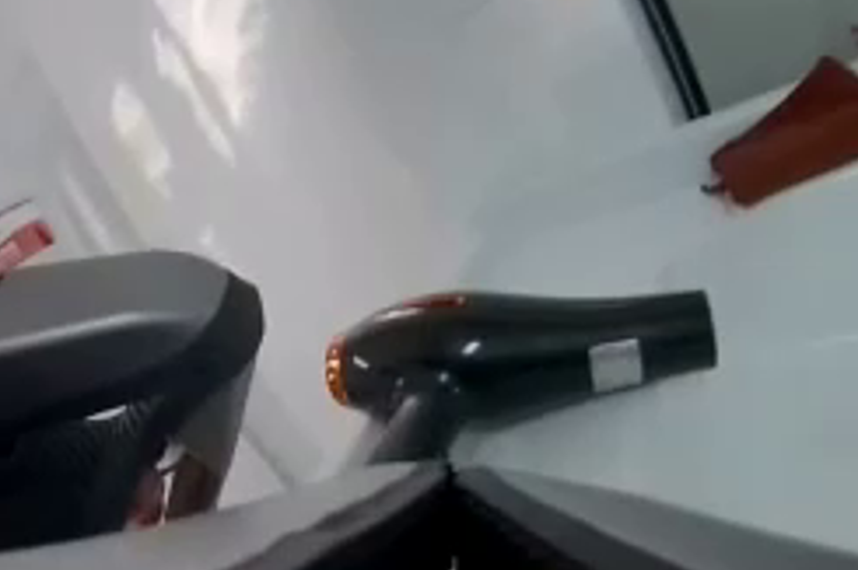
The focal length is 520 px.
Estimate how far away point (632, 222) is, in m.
0.510
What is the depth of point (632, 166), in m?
0.529
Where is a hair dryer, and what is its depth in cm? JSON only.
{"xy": [520, 354], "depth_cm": 30.0}
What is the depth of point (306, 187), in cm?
75.9
